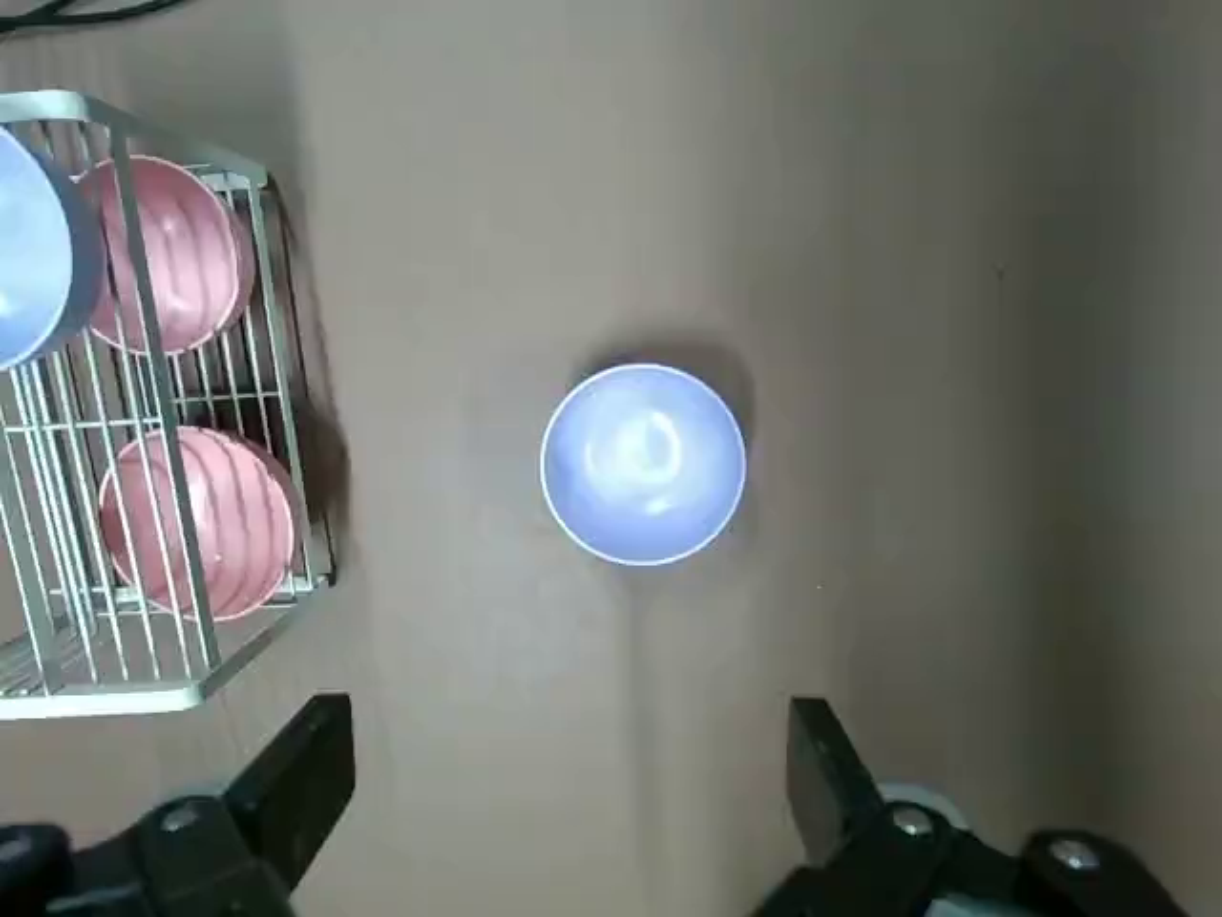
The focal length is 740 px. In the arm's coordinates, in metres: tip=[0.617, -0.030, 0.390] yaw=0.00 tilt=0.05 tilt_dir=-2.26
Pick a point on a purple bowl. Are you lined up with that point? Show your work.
Purple bowl: pixel (644, 465)
Where the gripper would land: (628, 452)
Error right in the picture: about 0.011 m
Error up in the picture: about -0.009 m
Picture right, in the arm's axes = (cos(yaw), sin(yaw)) = (cos(0.00), sin(0.00)) = (1.000, 0.000)
Picture up, in the arm's axes = (-sin(yaw), cos(yaw)) = (0.000, 1.000)
Move = error right * picture right + error up * picture up = 0.011 * (1.000, 0.000) + (-0.009) * (0.000, 1.000) = (0.011, -0.009) m
Target = tip + move = (0.617, -0.030) + (0.011, -0.009) = (0.628, -0.039) m
Distance to move = sqrt(0.011^2 + (-0.009)^2) = 0.014 m
Lined up (within 0.02 m)? 0.014 < 0.02, so yes
